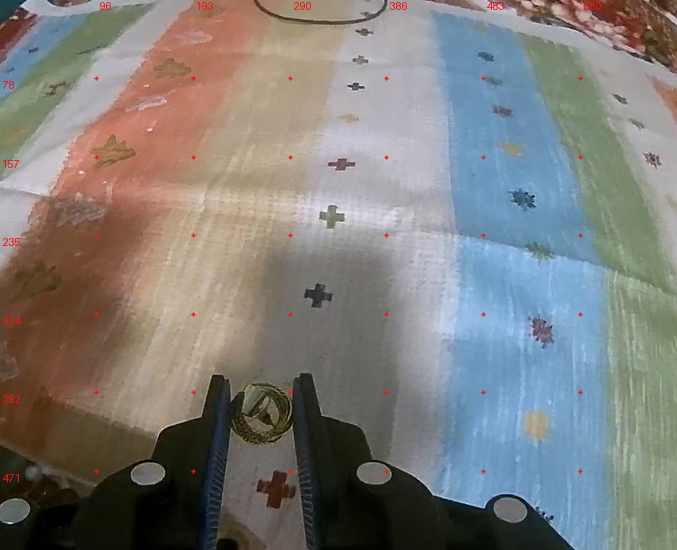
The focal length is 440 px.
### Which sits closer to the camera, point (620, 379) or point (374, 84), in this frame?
point (620, 379)

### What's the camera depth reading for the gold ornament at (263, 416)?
11.8 centimetres

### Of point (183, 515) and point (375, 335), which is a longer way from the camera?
point (375, 335)

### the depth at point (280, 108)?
35.9 centimetres

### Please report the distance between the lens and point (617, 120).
40.4 centimetres

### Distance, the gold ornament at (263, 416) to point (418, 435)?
12.4 centimetres

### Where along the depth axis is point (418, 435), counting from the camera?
21.5 centimetres

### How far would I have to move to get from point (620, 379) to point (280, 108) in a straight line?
33.4 centimetres

